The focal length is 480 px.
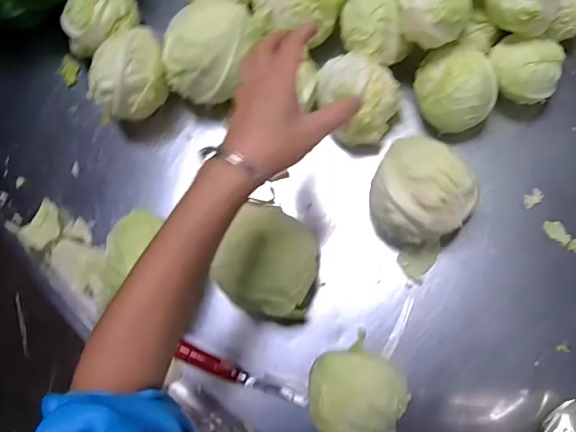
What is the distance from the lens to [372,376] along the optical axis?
42.7 centimetres

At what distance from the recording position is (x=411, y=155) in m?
0.454

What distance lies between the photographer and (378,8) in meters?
0.489

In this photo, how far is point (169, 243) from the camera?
31.1 centimetres

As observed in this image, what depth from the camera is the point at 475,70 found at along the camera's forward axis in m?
0.465

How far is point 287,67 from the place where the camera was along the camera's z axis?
345 millimetres

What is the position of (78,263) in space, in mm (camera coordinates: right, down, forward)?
(-272, 65, 572)

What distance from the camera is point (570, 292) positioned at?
0.492m

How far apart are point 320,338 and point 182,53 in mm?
352

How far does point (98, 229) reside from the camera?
1.913ft

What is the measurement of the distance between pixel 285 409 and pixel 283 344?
0.076 m

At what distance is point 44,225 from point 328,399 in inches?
16.49

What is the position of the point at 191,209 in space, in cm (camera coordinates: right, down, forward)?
(-6.5, -0.3, 31.9)

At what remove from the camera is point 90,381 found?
0.951 ft

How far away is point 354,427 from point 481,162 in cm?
33.9

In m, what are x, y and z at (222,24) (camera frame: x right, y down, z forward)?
(-0.079, -0.208, 0.495)
